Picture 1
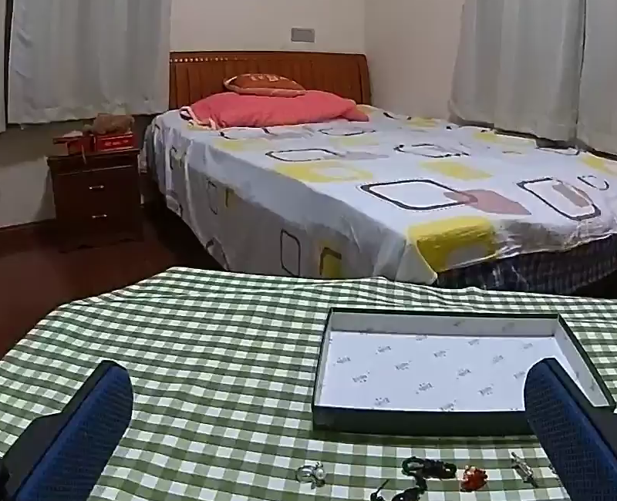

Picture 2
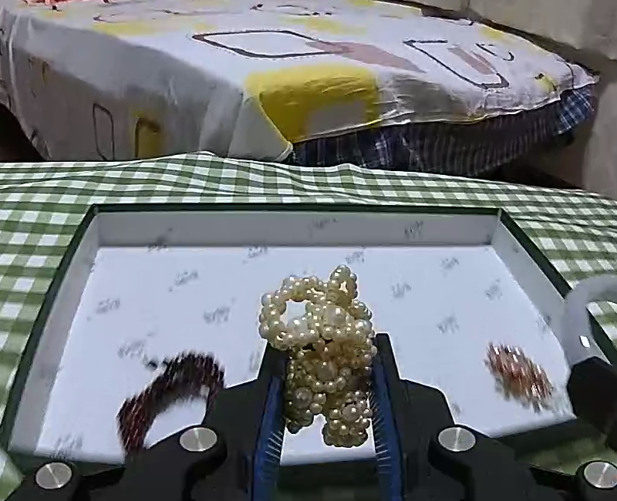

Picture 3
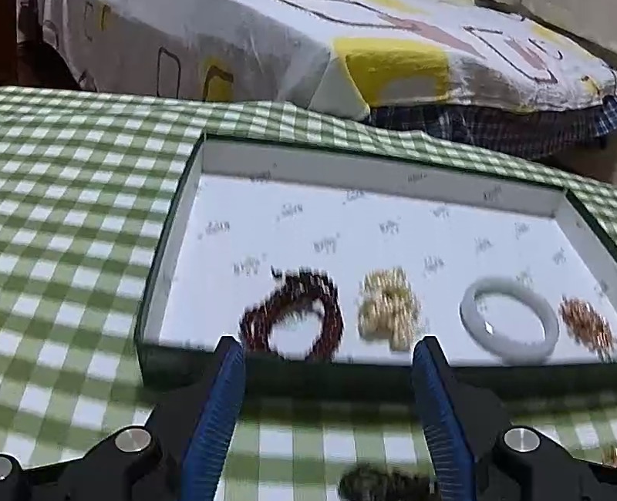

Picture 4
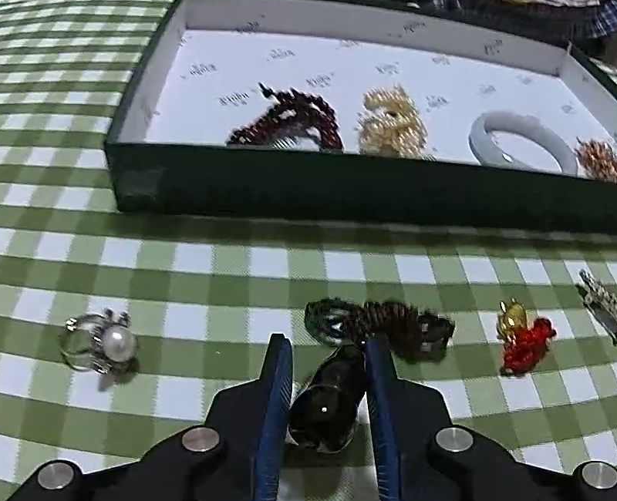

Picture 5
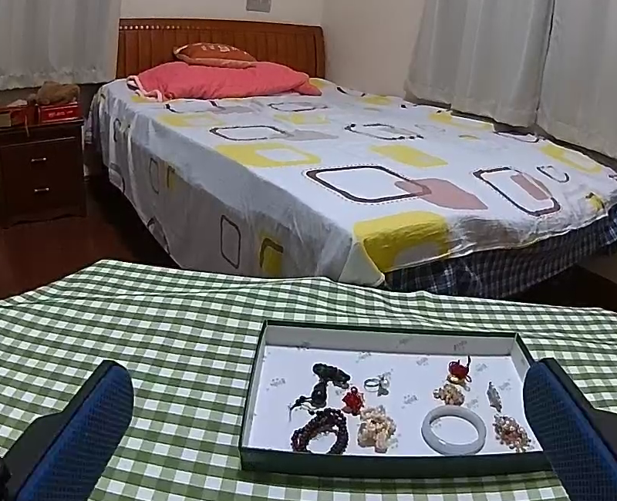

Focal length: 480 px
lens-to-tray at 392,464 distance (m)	0.40
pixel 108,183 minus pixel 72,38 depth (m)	0.40
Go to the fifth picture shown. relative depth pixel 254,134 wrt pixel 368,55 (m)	-1.33
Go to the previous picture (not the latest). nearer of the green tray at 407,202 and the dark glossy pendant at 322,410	dark glossy pendant
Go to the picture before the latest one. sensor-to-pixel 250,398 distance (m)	0.09
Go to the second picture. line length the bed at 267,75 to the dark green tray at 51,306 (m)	0.41
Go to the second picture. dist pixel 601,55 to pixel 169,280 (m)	1.64
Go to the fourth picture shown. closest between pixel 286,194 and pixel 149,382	pixel 149,382
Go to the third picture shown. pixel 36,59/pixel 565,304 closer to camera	pixel 565,304
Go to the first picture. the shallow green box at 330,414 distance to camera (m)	0.45
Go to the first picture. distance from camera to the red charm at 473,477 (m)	0.38
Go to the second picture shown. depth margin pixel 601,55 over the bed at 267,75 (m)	0.75
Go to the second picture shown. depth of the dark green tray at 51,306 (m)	0.25
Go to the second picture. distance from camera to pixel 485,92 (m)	0.91
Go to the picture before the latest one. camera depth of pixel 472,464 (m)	0.07
